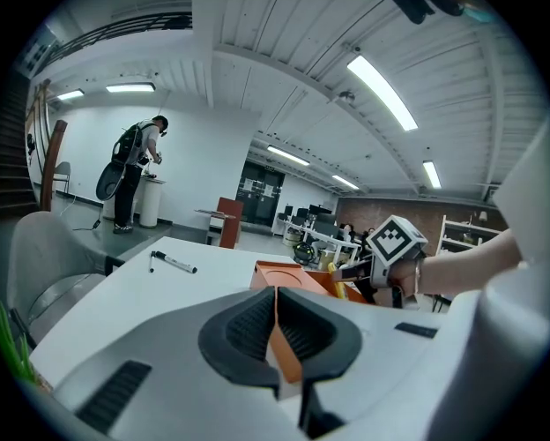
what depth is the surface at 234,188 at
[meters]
about 2.57m
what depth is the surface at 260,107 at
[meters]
about 2.19m
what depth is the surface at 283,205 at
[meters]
about 4.70m
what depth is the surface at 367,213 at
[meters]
about 4.46m
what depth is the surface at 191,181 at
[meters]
about 2.23m
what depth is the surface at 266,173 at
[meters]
about 4.62m
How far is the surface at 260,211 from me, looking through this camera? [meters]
about 4.79m
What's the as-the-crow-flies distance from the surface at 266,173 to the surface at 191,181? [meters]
about 2.87m
